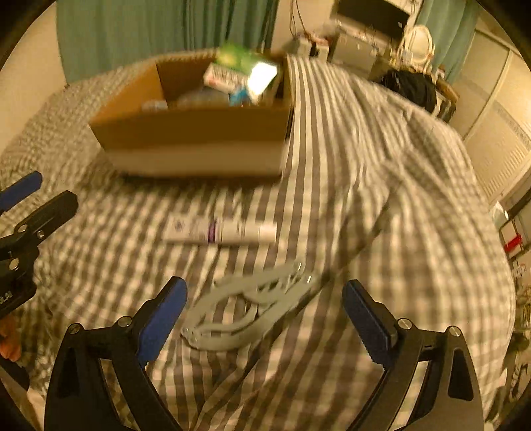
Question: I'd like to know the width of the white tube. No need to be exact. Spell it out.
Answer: Twenty-eight millimetres

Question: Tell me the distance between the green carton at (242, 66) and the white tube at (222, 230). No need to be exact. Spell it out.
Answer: Two hundred two millimetres

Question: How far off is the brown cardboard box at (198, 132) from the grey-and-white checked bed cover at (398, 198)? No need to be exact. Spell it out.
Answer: Two hundred fourteen millimetres

